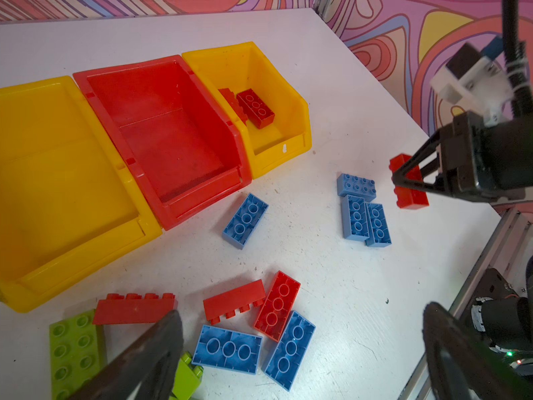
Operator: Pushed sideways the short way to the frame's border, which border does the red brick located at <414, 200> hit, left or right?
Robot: right
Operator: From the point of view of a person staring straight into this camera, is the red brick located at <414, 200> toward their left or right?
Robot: left
